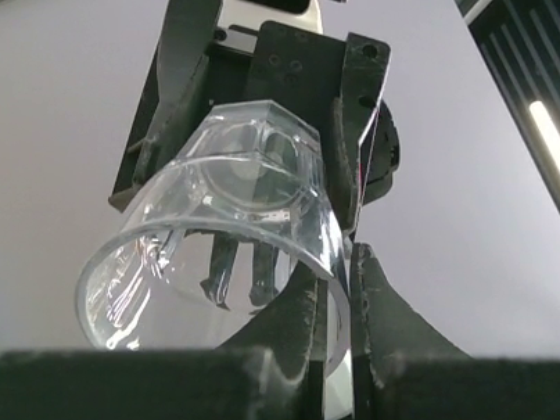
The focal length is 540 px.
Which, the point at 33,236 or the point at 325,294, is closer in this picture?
the point at 325,294

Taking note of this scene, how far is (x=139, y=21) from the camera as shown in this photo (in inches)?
36.43

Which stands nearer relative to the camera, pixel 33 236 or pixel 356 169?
pixel 356 169

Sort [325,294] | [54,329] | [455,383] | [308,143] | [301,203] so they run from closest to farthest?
1. [455,383]
2. [325,294]
3. [301,203]
4. [308,143]
5. [54,329]

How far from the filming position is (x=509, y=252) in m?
0.911

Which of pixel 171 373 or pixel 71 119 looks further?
pixel 71 119

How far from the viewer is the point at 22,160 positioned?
91.7cm

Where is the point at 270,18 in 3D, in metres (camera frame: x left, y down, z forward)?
(0.004, -0.095, 0.268)

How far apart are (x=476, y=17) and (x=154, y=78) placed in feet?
9.967

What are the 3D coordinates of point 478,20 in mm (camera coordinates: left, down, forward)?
(-1125, -1078, 2912)

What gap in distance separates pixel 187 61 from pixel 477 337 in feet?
2.733

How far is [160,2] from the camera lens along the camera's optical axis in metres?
0.926

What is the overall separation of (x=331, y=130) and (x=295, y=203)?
9.1cm

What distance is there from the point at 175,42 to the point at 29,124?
784 millimetres

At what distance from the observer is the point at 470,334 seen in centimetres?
90.7

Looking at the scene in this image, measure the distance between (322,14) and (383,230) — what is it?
388 mm

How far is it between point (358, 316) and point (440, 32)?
932mm

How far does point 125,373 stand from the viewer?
3.6 cm

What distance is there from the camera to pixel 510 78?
114.10 inches

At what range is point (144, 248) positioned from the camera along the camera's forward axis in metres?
0.147

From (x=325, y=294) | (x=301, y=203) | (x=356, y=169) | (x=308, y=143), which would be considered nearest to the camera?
(x=325, y=294)

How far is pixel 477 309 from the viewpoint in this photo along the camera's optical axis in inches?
35.74

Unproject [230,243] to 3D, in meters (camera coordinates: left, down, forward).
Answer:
(0.014, 0.009, 0.158)
